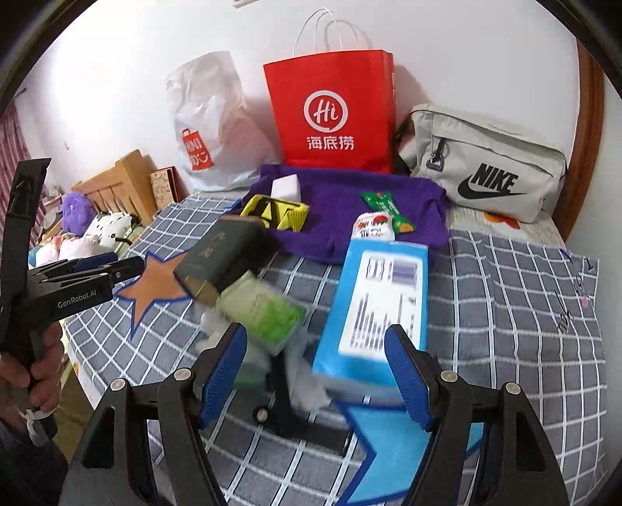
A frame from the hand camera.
**Which lies at a shorter distance from the camera: pixel (123, 234) or pixel (418, 277)?**
Pixel (418, 277).

**Need to know the nearer one: pixel (404, 116) or pixel (159, 167).**
Pixel (404, 116).

**Is pixel (133, 224) or pixel (250, 224) the nearer one?**
Pixel (250, 224).

**At what distance from the camera does pixel (519, 229) appear?**
32.2 centimeters.

